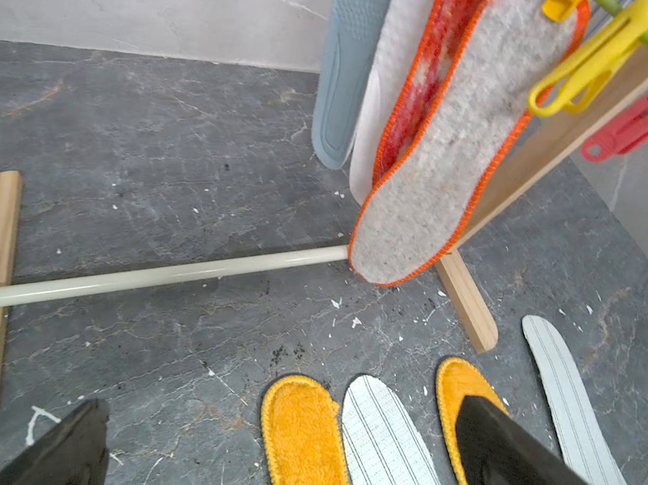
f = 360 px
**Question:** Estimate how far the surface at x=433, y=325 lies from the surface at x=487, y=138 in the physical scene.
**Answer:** 0.199 m

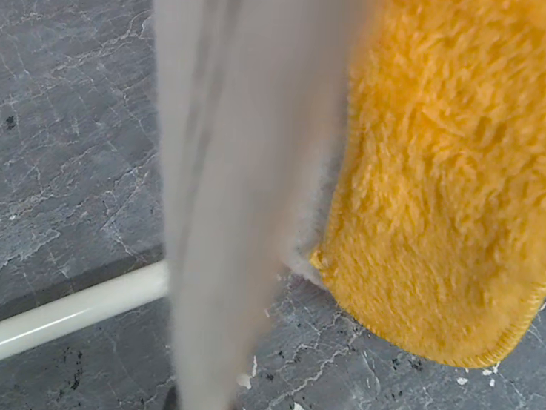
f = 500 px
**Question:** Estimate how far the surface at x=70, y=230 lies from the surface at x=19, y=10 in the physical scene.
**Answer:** 0.167 m

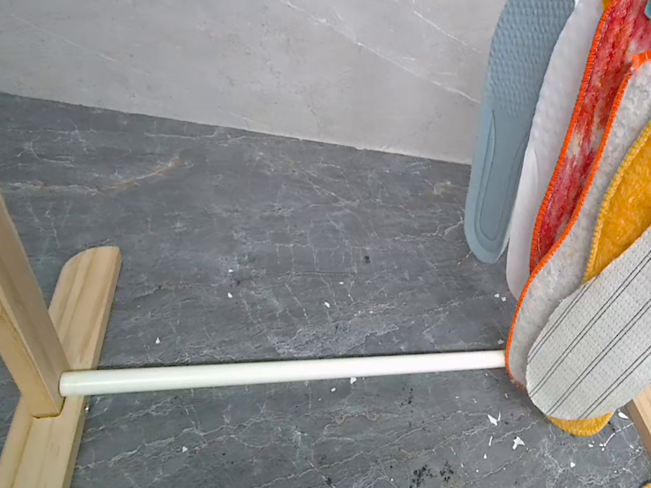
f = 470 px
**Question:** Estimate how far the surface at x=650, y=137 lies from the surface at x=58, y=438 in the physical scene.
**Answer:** 0.358 m

